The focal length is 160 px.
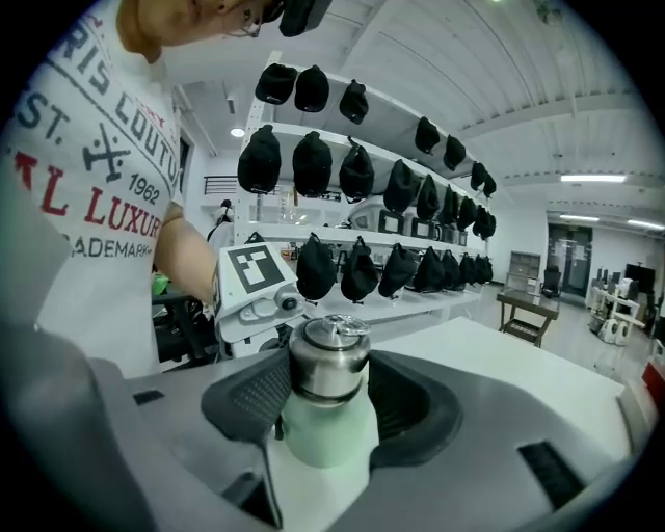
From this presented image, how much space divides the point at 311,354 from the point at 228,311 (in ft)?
0.273

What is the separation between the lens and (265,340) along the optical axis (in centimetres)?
14.2

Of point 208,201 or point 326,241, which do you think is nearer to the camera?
point 326,241

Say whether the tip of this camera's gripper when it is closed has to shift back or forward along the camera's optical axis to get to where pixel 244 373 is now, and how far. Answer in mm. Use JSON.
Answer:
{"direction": "back", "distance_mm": 39}

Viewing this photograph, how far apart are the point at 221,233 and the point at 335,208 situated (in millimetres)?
6293

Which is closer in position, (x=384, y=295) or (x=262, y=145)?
(x=262, y=145)

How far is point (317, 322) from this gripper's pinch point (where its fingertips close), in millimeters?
24

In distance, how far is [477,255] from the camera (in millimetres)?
1043

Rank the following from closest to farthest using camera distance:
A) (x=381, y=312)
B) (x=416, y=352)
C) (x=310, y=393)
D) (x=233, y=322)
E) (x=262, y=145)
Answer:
(x=310, y=393), (x=233, y=322), (x=416, y=352), (x=262, y=145), (x=381, y=312)

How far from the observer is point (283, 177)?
2.925ft

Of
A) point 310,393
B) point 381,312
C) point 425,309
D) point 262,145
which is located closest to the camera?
point 310,393

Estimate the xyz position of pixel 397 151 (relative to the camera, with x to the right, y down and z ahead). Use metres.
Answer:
(0.563, -1.060, 1.103)

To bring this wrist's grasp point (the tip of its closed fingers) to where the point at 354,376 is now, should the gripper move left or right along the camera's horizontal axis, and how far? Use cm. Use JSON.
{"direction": "right", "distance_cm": 2.2}

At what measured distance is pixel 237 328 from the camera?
5.16 inches

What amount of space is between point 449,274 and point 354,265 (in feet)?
2.064

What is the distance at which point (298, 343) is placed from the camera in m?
0.097

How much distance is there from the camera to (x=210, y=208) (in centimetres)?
444.8

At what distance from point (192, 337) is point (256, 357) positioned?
1.025 metres

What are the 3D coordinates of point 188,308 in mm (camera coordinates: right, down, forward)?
(-950, 229, 813)

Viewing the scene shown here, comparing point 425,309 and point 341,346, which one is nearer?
point 341,346

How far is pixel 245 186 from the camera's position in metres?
0.464

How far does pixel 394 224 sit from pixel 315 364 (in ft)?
3.196

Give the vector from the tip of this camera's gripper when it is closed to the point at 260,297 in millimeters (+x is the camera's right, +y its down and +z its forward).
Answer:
(-63, -29, 38)

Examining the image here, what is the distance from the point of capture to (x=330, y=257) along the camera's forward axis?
0.542m

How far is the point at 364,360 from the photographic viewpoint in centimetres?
9.6

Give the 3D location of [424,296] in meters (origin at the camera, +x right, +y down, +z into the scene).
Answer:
(0.670, 0.169, 1.044)

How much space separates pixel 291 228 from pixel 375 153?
0.526 metres
